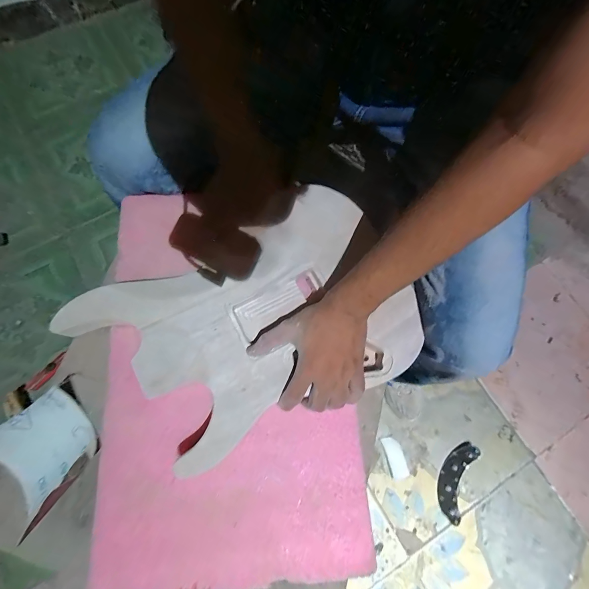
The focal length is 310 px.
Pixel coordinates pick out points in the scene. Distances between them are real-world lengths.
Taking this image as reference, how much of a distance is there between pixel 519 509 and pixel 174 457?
864 mm

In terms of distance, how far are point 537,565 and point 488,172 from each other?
974mm

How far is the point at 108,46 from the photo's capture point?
1.100 meters

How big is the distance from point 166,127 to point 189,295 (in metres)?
0.239

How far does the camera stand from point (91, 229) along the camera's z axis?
0.924 meters

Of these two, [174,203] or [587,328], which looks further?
[587,328]

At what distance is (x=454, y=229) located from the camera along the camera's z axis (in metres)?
0.265

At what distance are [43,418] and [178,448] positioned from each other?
171 millimetres

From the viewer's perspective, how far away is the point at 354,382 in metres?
0.383

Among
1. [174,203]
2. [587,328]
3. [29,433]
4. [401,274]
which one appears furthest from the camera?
[587,328]

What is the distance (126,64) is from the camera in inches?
44.37

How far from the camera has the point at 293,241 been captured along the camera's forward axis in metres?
0.444

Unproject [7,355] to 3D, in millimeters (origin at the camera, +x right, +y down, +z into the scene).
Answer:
(-740, 157, 802)

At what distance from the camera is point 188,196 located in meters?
0.494

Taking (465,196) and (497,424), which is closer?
(465,196)

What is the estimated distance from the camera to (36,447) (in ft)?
1.251

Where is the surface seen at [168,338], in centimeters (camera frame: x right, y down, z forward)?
(-15.8, 5.5, 39.3)

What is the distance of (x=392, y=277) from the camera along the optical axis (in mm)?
327

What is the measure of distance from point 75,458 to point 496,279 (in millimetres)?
562

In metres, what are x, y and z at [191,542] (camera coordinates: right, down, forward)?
(-0.122, 0.294, 0.370)

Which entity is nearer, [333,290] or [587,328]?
[333,290]

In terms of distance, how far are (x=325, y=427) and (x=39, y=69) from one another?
4.703 ft

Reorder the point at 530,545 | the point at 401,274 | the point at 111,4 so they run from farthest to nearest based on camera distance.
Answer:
the point at 111,4 → the point at 530,545 → the point at 401,274
